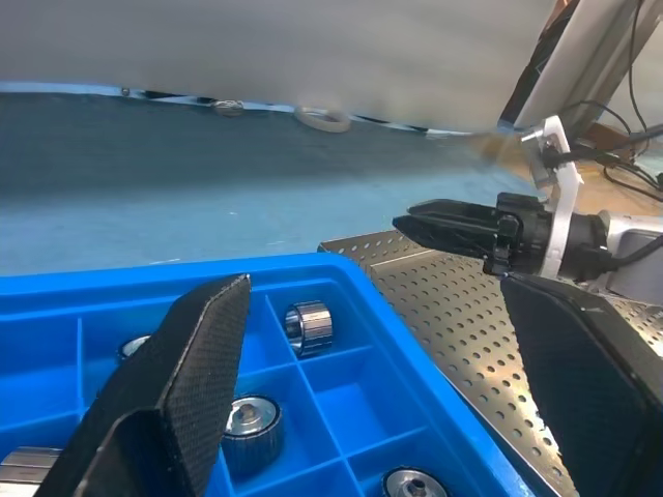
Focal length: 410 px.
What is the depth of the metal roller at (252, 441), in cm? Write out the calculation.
Actual size ≈ 3.6 cm
Opposite edges: (252, 396), (252, 474)
Apparent size = 474 − 396 = 78 px
Depth = focal length × actual size ÷ apparent size = 410 × 3.6 ÷ 78 = 18.9 cm
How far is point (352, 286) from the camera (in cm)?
26.3
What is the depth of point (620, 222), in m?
0.257
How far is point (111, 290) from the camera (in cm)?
21.3
